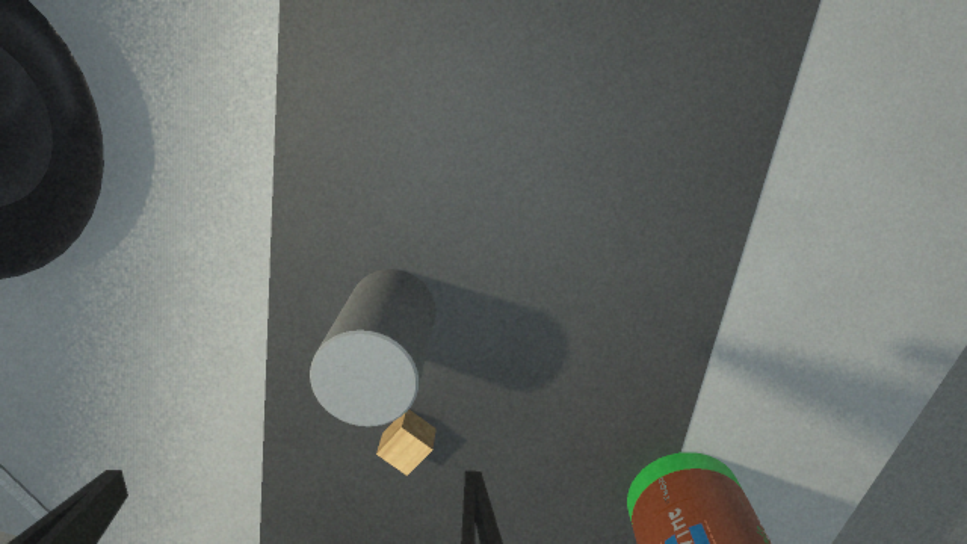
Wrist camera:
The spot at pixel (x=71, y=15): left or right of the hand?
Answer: left
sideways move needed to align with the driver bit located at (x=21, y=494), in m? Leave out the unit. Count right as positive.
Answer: -0.239
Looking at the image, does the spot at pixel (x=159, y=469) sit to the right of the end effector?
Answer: Nope
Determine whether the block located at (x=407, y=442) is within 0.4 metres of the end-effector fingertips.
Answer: Yep
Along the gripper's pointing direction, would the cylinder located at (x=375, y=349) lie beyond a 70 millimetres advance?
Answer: Yep
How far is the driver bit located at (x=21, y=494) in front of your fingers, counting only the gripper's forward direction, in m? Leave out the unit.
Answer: 0.190
